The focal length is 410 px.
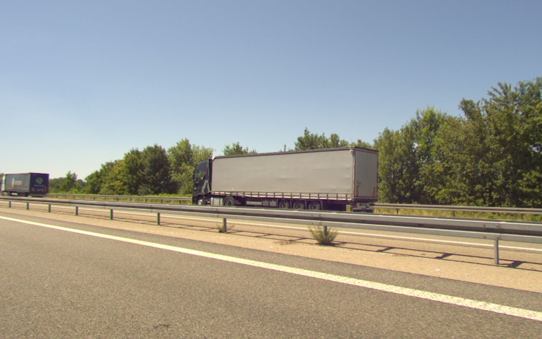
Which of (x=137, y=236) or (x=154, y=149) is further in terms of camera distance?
(x=154, y=149)

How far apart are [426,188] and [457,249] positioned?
2420 cm

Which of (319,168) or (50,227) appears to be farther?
(319,168)

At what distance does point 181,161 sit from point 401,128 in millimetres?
37689

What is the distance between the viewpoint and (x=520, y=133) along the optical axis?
24968 millimetres

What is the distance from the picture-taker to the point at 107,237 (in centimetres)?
1188

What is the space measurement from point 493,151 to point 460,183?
3516 millimetres

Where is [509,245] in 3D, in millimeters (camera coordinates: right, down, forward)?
(5527, 1715, 9112)

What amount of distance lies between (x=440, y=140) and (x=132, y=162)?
4855 centimetres

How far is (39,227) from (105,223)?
83.6 inches

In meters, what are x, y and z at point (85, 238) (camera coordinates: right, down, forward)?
(-4.98, 1.82, 11.64)

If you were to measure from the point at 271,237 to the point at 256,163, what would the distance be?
1850cm

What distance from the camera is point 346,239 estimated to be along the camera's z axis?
10410 mm

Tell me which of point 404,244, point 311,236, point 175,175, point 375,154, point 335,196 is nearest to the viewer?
point 404,244

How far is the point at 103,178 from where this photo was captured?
80.7 metres

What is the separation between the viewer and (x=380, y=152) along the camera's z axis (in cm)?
2205

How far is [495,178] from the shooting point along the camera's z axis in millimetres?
27106

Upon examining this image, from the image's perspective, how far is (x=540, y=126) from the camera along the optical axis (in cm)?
2464

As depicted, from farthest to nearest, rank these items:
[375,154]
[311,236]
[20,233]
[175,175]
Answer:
[175,175] → [375,154] → [20,233] → [311,236]

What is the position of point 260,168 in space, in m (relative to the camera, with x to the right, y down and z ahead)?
(-0.65, -0.03, 28.95)

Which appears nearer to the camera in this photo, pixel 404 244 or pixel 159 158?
pixel 404 244

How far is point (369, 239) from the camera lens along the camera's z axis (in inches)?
415

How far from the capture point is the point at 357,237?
10.8m
